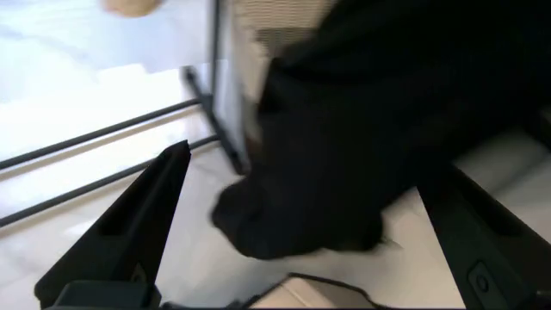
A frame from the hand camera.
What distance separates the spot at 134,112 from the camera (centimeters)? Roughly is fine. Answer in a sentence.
The depth of the spot at 134,112 is 83 cm.
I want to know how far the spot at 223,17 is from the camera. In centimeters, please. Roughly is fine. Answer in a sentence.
Seen from the camera, the spot at 223,17 lies at a depth of 54 cm.
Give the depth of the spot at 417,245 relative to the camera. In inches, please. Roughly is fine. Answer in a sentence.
From the viewpoint of this photo, the spot at 417,245 is 35 in away.
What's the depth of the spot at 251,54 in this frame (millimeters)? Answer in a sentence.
In camera coordinates, the spot at 251,54 has a depth of 481 mm.
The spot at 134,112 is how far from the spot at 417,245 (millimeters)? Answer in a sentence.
Measured in 3D, the distance from the spot at 417,245 to the spot at 134,112 is 967 mm.
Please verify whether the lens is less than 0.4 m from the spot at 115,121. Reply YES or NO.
NO.
